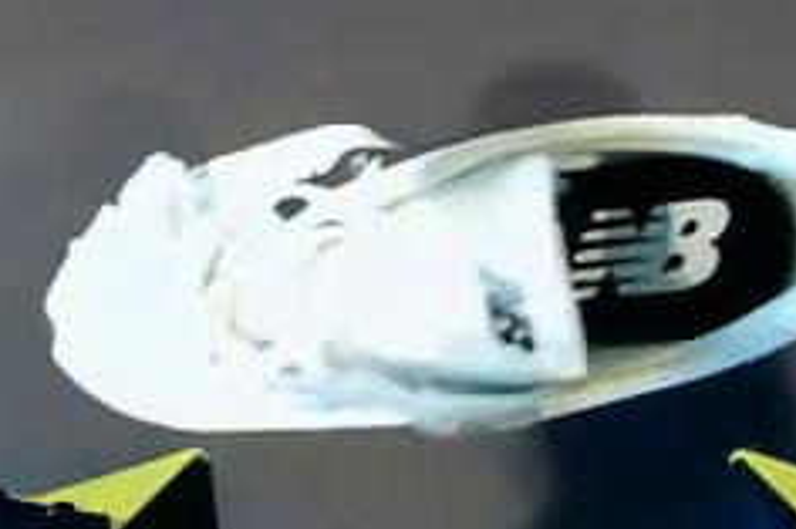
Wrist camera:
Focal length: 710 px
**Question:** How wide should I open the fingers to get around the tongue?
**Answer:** 5.0 cm

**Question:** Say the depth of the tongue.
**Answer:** 18.0 cm

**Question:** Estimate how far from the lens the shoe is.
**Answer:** 19.6 cm

